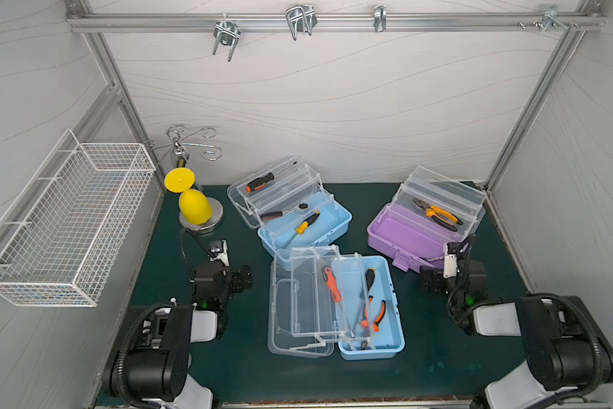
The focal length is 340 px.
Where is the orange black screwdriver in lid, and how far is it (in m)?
(258, 184), 1.035 m
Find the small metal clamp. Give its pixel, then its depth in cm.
(380, 22), 79.7 cm
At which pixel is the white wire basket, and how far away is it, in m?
(69, 236), 0.700 m
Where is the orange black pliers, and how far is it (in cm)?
(441, 217), 105.8 cm
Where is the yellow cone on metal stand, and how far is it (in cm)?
(199, 213), 97.1 cm
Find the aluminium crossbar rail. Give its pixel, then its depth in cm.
(76, 21), 77.8 cm
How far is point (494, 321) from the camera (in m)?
0.646
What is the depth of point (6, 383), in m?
0.609
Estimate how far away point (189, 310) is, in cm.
51.4
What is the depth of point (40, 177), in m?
0.697
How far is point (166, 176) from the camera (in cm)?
87.1
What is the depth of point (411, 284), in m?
1.007
